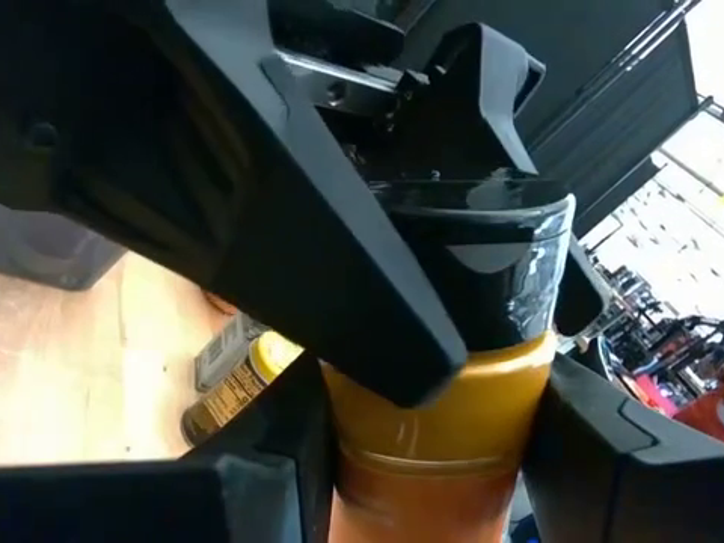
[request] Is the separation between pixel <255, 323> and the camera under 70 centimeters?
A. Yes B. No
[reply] A.
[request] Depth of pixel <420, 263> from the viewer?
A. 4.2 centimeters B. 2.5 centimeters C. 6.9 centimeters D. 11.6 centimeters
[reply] C.
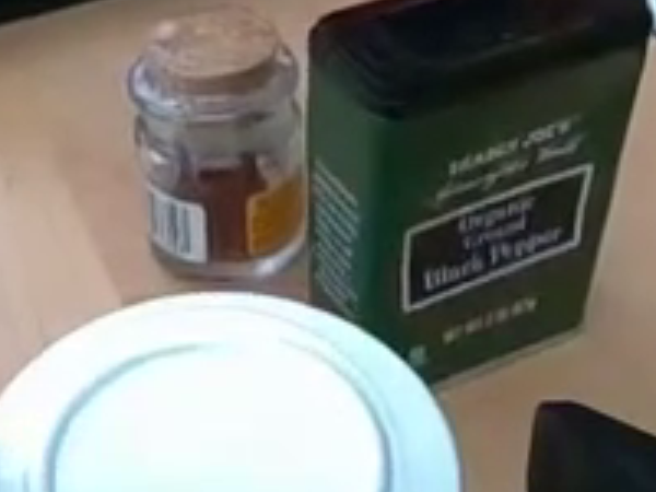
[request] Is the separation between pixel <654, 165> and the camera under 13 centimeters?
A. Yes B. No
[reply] B.
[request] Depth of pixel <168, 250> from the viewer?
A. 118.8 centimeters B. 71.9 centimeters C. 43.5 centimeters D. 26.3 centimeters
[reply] D.
